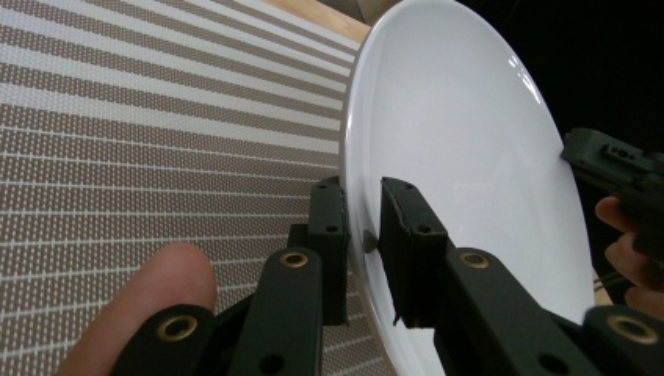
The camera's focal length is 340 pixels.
Could you figure out which of the plate at [470, 180] and the point at [16, 154] is farther away?

plate at [470, 180]

If you stretched a string from the plate at [470, 180] straight to the point at [38, 94], how long would it be in mm? Just the number.

221

Pick the farther one: the point at [589, 169] or the point at [464, 318].

point at [589, 169]

Camera-to-point at [548, 246] range in mm? Just the number.

211

Work out how far the point at [548, 246] is from the point at [589, 169]. (Unit: mm) Just the number.

59

